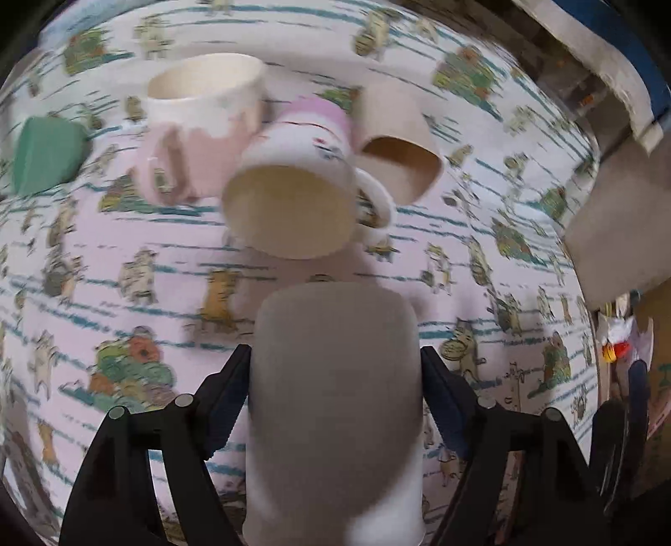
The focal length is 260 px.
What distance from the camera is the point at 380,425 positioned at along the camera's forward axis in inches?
3.17

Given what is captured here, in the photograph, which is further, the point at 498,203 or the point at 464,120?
the point at 498,203

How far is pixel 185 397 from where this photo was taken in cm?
7.0

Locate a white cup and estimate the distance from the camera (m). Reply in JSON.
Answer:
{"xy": [336, 403], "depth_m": 0.083}

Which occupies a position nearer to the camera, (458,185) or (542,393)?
(542,393)

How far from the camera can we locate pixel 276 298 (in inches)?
4.15

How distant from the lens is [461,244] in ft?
0.715

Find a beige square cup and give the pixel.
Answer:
(394, 139)

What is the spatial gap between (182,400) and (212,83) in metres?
0.192

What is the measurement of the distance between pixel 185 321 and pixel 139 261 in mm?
60

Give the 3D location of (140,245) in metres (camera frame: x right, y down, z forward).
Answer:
(-0.142, -0.026, 0.149)

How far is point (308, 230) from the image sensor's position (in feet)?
0.513

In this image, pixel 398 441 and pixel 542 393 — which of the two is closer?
pixel 398 441

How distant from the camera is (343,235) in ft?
0.484

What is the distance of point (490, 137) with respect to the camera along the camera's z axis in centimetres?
23.5

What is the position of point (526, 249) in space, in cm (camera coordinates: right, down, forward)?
(23.8, -3.9, 25.4)

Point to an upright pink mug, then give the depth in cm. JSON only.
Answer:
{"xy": [201, 122], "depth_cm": 11.0}

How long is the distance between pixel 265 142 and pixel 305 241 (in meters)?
0.067

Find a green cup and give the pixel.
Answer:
(46, 156)

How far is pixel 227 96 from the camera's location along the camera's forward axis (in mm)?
104

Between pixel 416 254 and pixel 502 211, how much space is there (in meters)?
0.218

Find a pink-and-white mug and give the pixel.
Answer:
(294,189)
